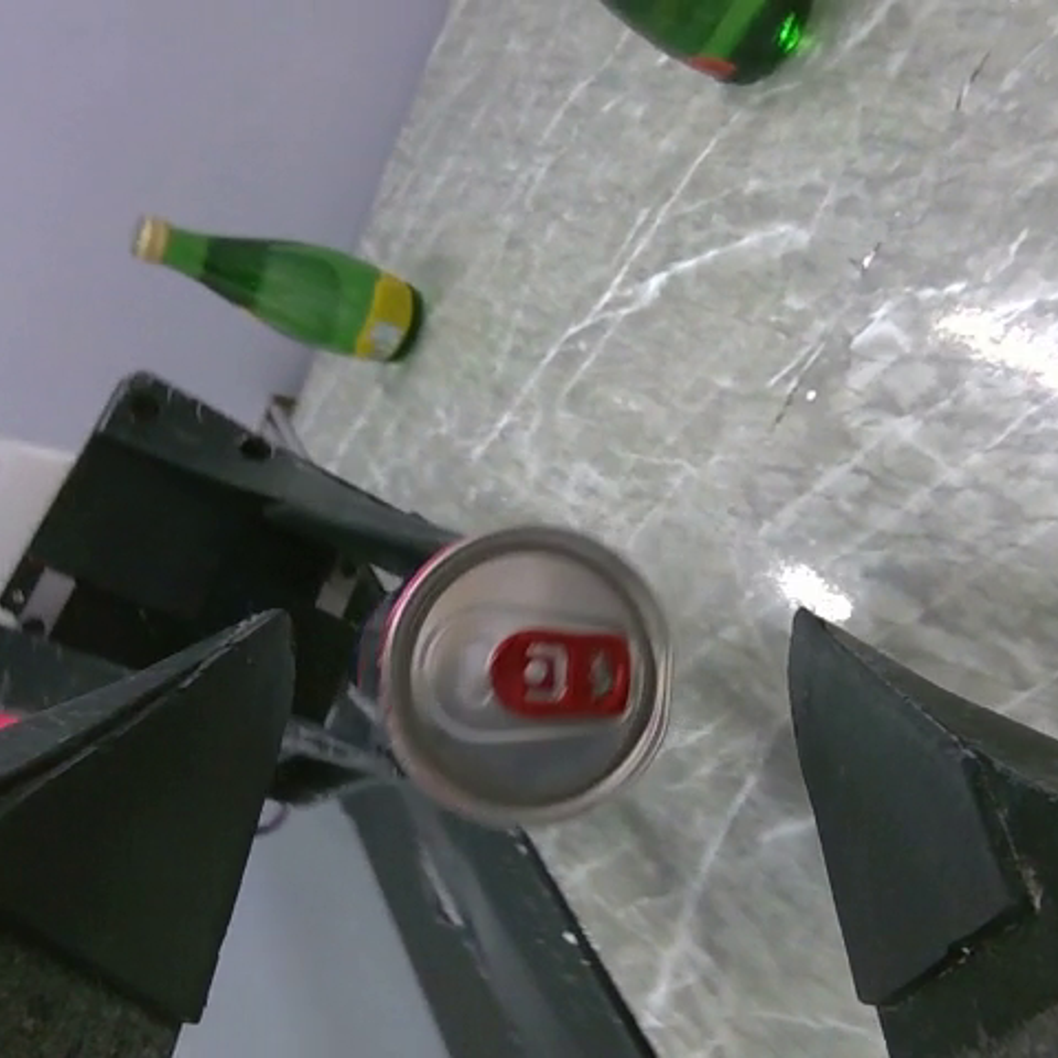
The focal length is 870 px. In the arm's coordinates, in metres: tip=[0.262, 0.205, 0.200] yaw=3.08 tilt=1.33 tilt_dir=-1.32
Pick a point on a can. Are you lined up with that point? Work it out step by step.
Can: pixel (523, 644)
Spot straight below the gripper: (555, 635)
Gap right in the picture ≈ -0.002 m
Gap up in the picture ≈ -0.002 m
Picture right, in the arm's axes = (cos(yaw), sin(yaw)) = (cos(3.08), sin(3.08)) = (-0.998, 0.062)
Picture up, in the arm's axes = (-sin(yaw), cos(yaw)) = (-0.062, -0.998)
Move = gap right * picture right + gap up * picture up = -0.002 * (-0.998, 0.062) + (-0.002) * (-0.062, -0.998) = (0.002, 0.002) m
Target = tip + move = (0.262, 0.205) + (0.002, 0.002) = (0.264, 0.207) m
Length of the move = sqrt(0.002^2 + 0.002^2) = 0.003 m
Lined up (within 0.02 m)? 0.003 < 0.02, so yes
